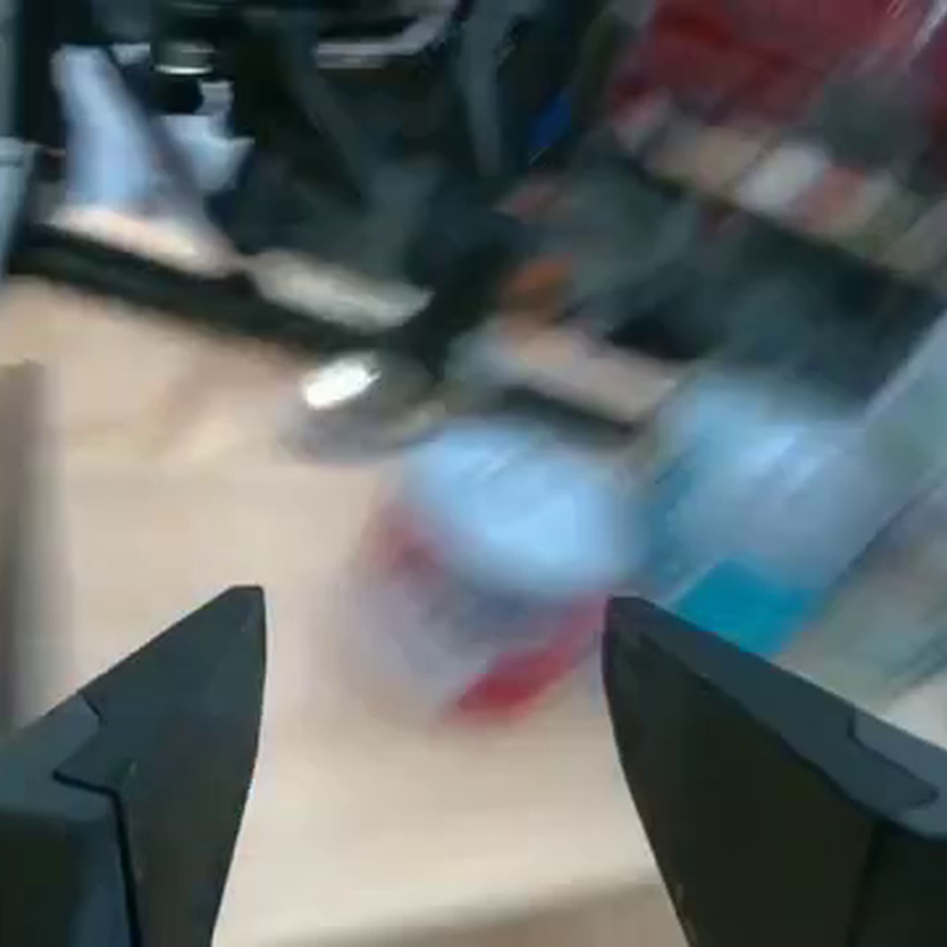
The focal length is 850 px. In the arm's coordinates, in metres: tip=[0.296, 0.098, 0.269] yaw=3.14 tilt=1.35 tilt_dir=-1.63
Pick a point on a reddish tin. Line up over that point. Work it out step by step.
Reddish tin: pixel (506, 593)
Spot straight below the gripper: below the picture
Error right in the picture ~ 0.053 m
Error up in the picture ~ 0.106 m
Picture right, in the arm's axes = (cos(yaw), sin(yaw)) = (cos(3.14), sin(3.14)) = (-1.000, 0.002)
Picture up, in the arm's axes = (-sin(yaw), cos(yaw)) = (-0.002, -1.000)
Move = error right * picture right + error up * picture up = 0.053 * (-1.000, 0.002) + 0.106 * (-0.002, -1.000) = (-0.053, -0.106) m
Target = tip + move = (0.296, 0.098) + (-0.053, -0.106) = (0.243, -0.008) m
Length of the move = sqrt((-0.053)**2 + (-0.106)**2) = 0.119 m
Lined up already (within 0.02 m)? 0.119 >= 0.02, so no
